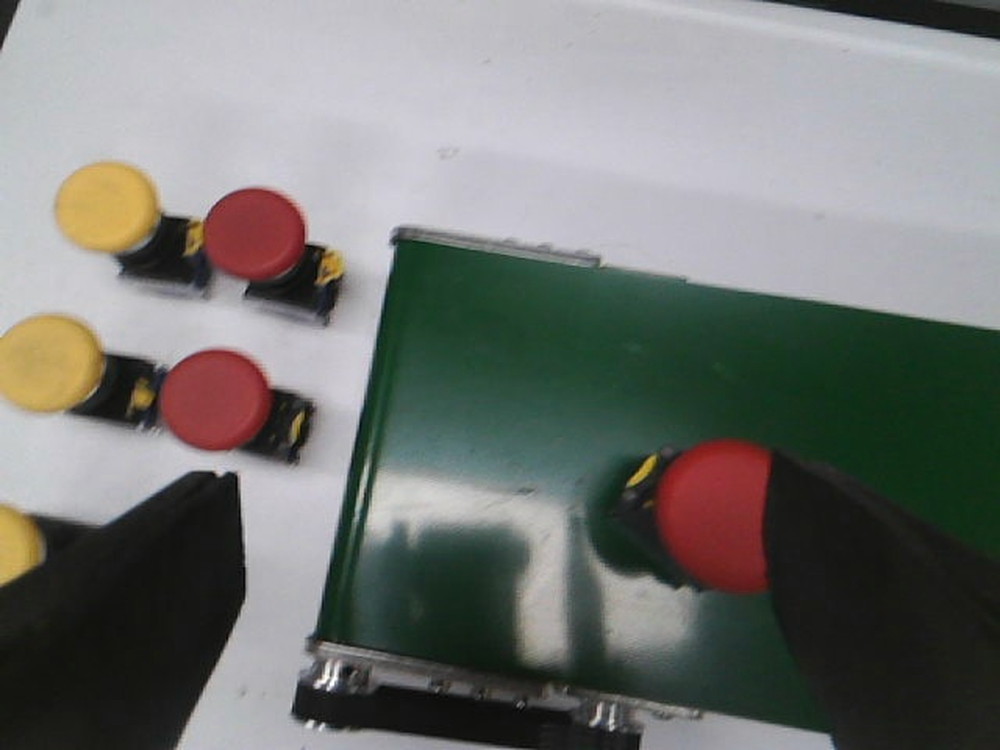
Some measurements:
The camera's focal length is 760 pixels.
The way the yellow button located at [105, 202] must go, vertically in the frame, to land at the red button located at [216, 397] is down.
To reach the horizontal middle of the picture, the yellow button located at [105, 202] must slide right.
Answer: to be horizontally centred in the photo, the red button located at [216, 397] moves right.
